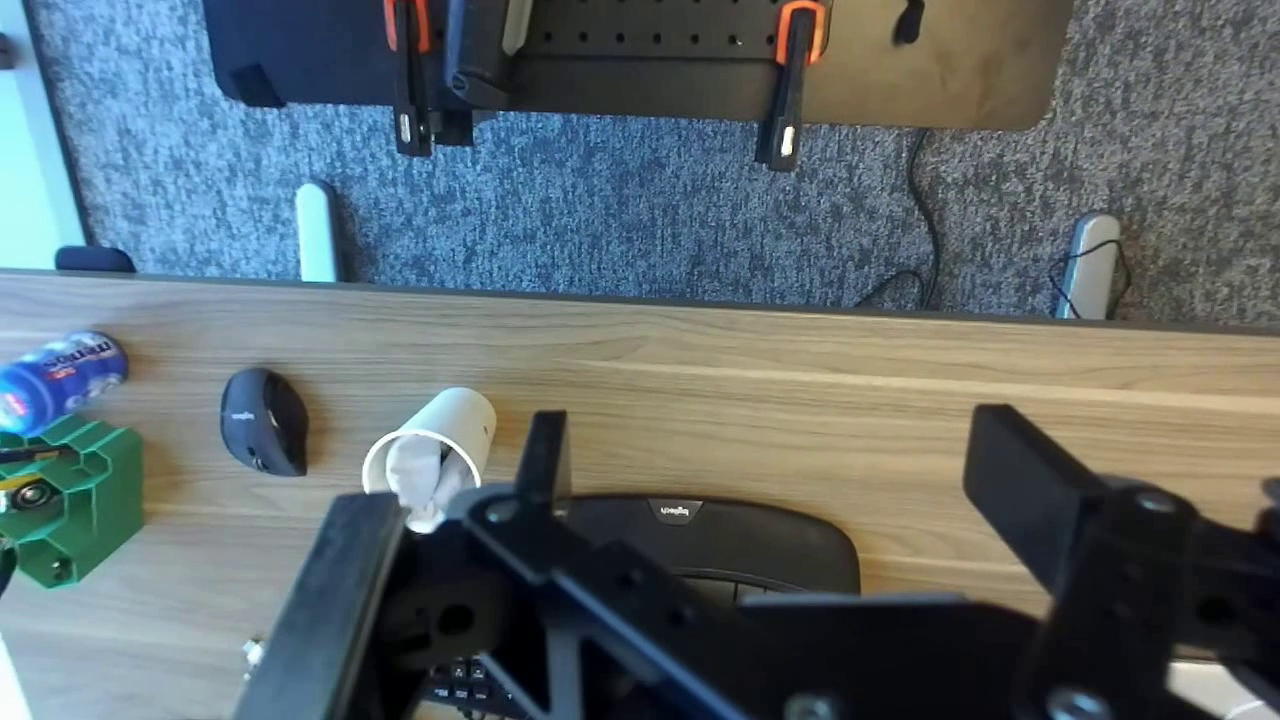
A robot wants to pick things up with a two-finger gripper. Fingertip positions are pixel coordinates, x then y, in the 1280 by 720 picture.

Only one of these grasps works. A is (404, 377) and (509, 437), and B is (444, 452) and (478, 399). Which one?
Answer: B

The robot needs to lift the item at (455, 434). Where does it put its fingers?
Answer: [[405, 401], [491, 462]]

